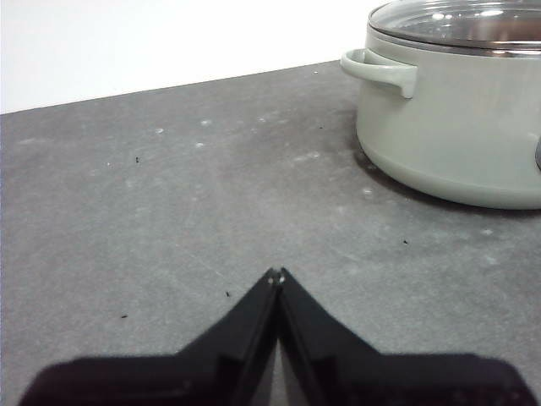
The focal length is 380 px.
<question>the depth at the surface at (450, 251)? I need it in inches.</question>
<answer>Approx. 11.7 in</answer>
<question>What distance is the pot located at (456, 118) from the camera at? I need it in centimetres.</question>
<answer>Approx. 28.1 cm</answer>
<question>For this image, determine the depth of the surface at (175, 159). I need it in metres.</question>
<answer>Approx. 0.456 m</answer>
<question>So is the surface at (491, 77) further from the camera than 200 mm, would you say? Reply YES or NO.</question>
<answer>YES</answer>
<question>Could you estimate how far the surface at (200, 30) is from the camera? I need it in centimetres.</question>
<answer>Approx. 66.8 cm</answer>
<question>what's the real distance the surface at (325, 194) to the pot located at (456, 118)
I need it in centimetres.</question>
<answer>Approx. 13.5 cm</answer>
